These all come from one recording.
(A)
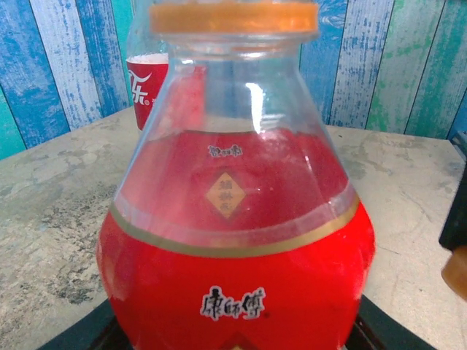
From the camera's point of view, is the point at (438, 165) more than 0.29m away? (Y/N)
Y.
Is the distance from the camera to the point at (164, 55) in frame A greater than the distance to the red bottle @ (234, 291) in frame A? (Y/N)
Y.
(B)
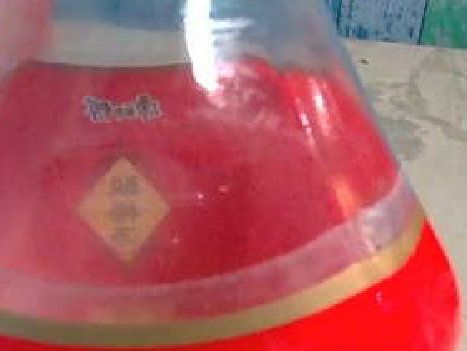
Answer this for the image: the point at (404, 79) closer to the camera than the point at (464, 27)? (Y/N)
Y.
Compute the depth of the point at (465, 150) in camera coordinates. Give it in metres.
Approximately 0.443m.
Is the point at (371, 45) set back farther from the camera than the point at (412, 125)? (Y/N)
Y.
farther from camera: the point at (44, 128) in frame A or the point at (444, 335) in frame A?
The point at (44, 128) in frame A.
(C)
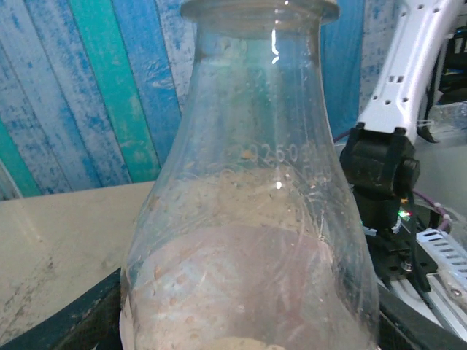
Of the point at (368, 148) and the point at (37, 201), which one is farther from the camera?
The point at (37, 201).
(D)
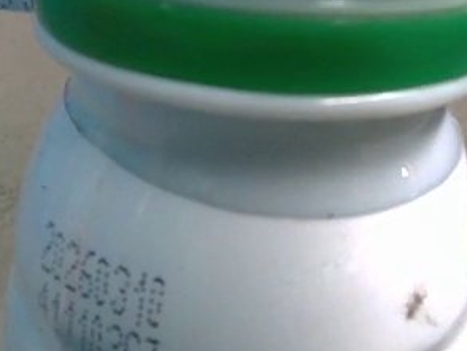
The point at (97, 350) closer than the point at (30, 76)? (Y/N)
Y.
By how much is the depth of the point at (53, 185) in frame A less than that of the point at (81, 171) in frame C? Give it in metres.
0.318m.
